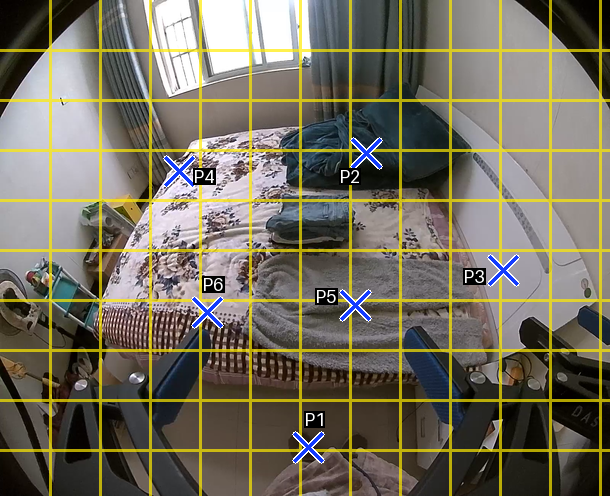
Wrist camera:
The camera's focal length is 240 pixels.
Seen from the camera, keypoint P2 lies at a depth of 1076 mm.
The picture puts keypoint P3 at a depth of 671 mm.
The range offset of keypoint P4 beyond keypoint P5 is 661 mm.
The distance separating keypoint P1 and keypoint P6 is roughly 764 mm.
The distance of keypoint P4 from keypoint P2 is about 1270 mm.
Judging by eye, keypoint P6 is 790 mm from the camera.
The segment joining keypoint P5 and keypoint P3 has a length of 626 mm.
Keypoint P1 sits 819 mm from the camera.
